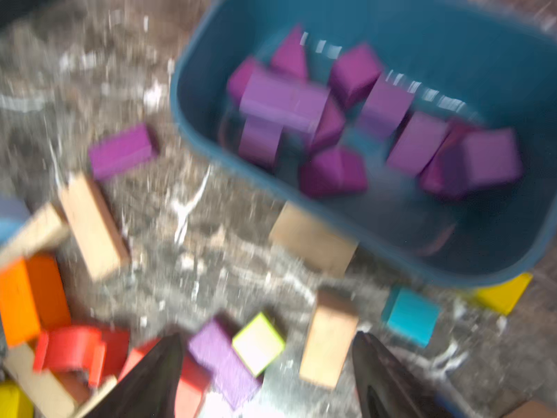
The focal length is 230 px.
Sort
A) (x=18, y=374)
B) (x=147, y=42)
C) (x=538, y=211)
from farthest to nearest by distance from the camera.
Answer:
(x=147, y=42) > (x=18, y=374) > (x=538, y=211)

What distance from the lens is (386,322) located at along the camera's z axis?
178 millimetres

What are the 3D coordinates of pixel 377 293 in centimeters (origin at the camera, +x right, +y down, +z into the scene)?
(7.9, 6.4, 19.3)

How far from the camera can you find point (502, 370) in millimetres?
181

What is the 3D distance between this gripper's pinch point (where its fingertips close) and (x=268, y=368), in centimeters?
11.3

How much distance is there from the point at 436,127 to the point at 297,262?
143mm

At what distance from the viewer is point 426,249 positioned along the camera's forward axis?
0.639ft

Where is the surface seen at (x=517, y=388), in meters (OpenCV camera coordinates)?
(0.172, 0.121, 0.179)

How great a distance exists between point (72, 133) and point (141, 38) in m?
0.120

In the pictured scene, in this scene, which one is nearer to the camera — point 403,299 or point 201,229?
point 403,299

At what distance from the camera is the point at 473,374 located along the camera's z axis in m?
0.181

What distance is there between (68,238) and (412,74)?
342 mm

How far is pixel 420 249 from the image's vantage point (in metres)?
0.195

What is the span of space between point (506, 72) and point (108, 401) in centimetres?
27.3

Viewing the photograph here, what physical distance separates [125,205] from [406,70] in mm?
276

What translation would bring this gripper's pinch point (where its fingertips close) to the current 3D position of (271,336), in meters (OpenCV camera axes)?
(0.000, 0.037, 0.082)

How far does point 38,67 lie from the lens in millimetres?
246

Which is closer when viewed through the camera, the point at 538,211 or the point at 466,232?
the point at 538,211

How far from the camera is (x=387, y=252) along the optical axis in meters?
0.134

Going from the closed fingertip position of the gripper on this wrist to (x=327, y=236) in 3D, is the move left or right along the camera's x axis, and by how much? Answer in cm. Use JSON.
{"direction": "right", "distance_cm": 4.1}

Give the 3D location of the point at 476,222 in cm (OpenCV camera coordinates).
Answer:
(14.2, 0.9, 18.0)

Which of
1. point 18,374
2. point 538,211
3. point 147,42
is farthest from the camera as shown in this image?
point 147,42

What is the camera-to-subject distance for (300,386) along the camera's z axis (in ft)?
0.599

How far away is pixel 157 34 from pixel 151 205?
0.176m

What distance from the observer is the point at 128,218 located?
21.1cm

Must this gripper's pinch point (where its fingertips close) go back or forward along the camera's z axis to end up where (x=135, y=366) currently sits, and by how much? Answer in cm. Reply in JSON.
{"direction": "back", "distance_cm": 2.4}

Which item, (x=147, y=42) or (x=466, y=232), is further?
(x=147, y=42)
